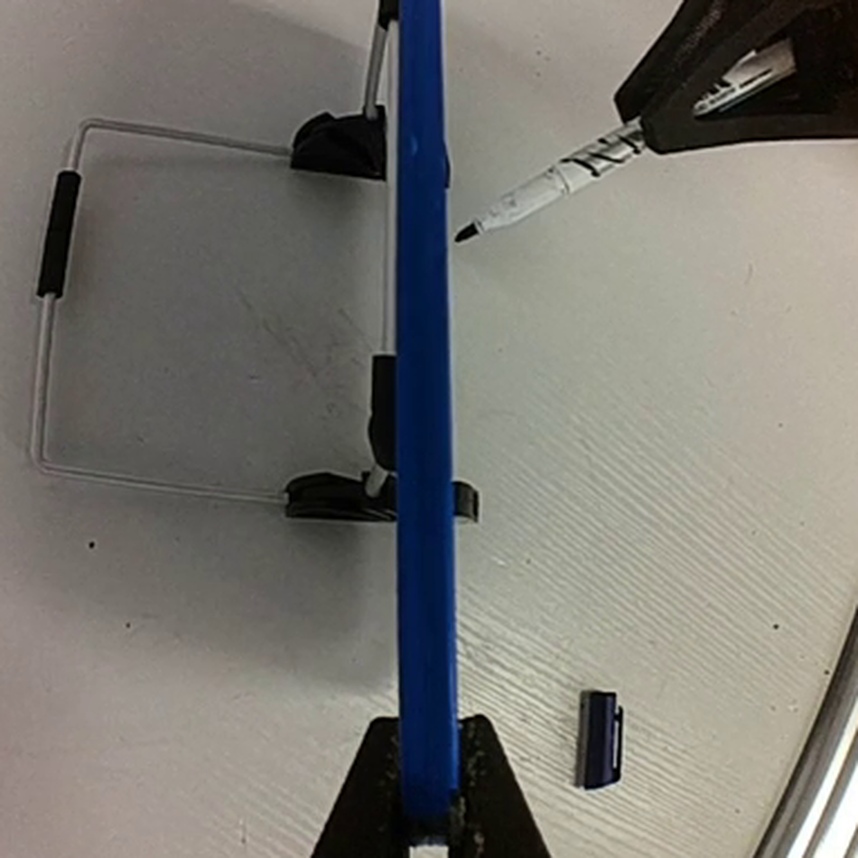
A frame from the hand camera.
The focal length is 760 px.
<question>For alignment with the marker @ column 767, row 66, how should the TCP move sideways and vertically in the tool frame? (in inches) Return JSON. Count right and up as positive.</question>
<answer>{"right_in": 4.0, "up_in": 3.0}</answer>
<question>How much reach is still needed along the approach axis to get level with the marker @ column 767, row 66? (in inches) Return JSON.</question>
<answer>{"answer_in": 6.7}</answer>
